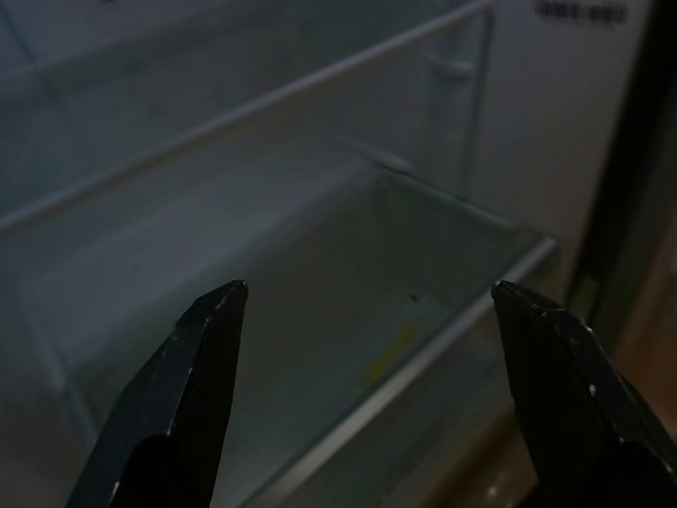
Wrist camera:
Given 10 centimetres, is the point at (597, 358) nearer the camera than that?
Yes.
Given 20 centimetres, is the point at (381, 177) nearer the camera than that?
No.
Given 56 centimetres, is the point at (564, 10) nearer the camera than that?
Yes.
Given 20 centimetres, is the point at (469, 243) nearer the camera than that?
No.
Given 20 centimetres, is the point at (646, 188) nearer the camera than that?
No.
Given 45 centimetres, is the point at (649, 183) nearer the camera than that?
Yes.
